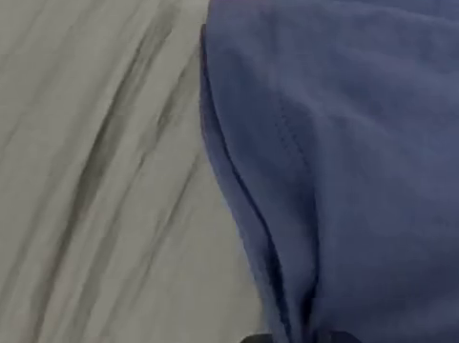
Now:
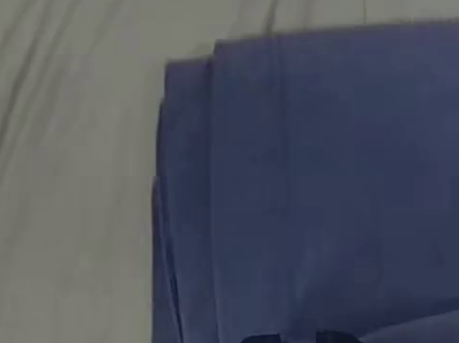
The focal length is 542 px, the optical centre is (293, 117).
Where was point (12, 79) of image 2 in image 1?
[31, 259]
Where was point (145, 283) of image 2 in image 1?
out of view
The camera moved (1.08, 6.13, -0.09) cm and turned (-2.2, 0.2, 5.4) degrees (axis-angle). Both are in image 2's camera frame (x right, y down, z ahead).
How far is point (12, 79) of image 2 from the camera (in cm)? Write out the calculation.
Same point in image 1: (31, 259)
Lens distortion: too large to triangulate
Estimated depth ≈ 16.4 cm
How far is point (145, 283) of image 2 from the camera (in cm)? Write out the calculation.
Same point in image 1: out of view, so can't triangulate
Estimated depth ≈ 14.0 cm
